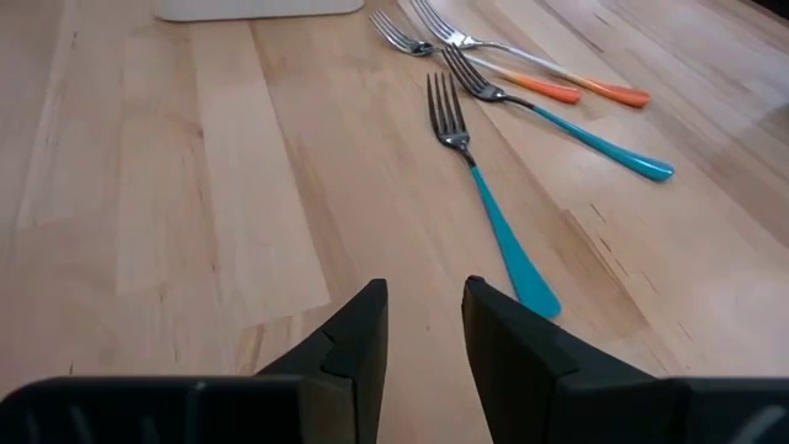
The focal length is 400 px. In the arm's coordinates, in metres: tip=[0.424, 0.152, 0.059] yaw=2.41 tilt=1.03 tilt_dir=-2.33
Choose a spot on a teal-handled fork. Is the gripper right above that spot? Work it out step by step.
Teal-handled fork: at (485, 185)
Where the gripper would land: (409, 379)
Offset right in the image ≈ 0.046 m
Offset up in the image ≈ 0.110 m
Image right, in the arm's axes = (cos(yaw), sin(yaw)) = (cos(2.41), sin(2.41)) = (-0.744, 0.668)
Image up, in the arm's axes = (-sin(yaw), cos(yaw)) = (-0.668, -0.744)
Move = offset right × image right + offset up × image up = 0.046 × (-0.744, 0.668) + 0.110 × (-0.668, -0.744) = (-0.108, -0.051) m
Target = tip + move = (0.424, 0.152) + (-0.108, -0.051) = (0.316, 0.101) m
Distance to move = √((-0.108)² + (-0.051)²) = 0.119 m
Lined up (within 0.02 m)? 0.119 ≥ 0.02, so no
